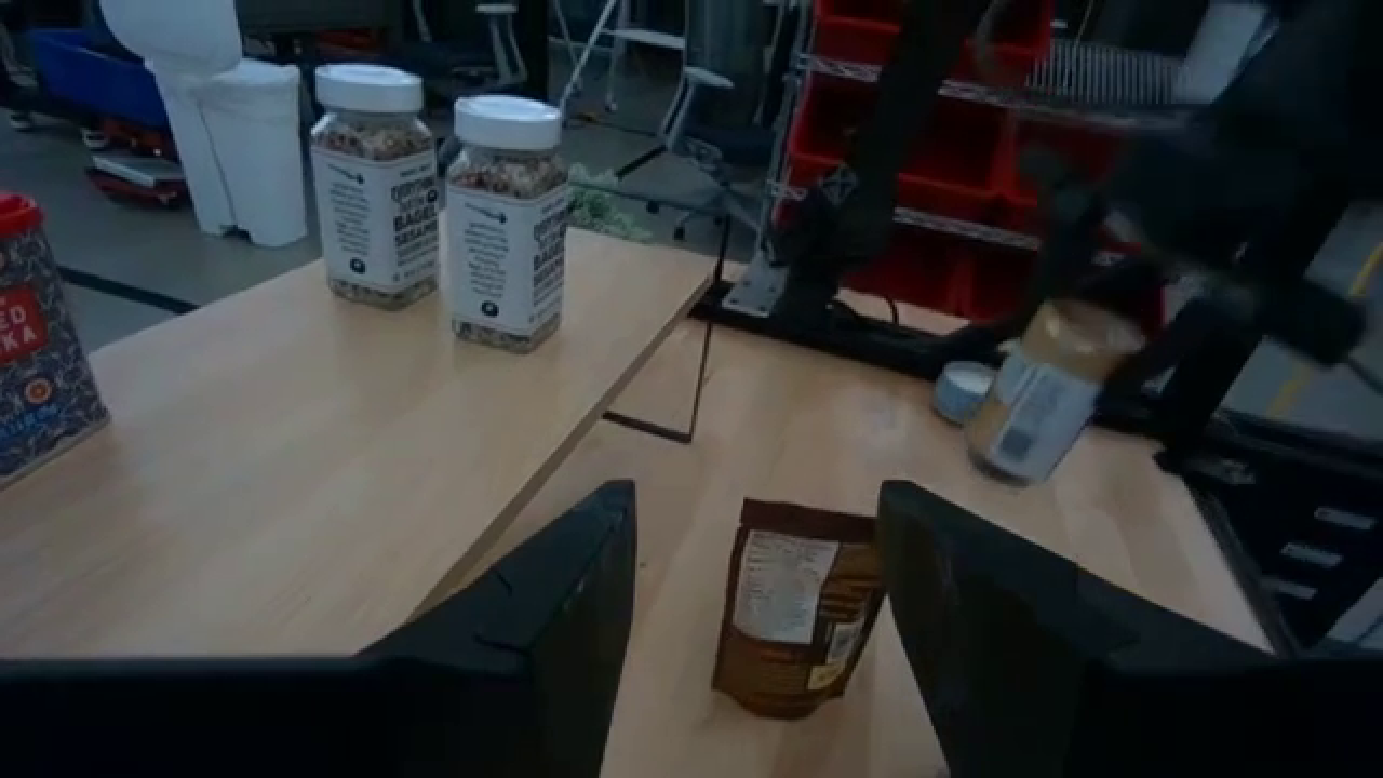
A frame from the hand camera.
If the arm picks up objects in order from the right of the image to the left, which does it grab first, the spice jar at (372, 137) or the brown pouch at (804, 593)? the brown pouch
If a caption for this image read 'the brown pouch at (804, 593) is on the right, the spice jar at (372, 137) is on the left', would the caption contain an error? no
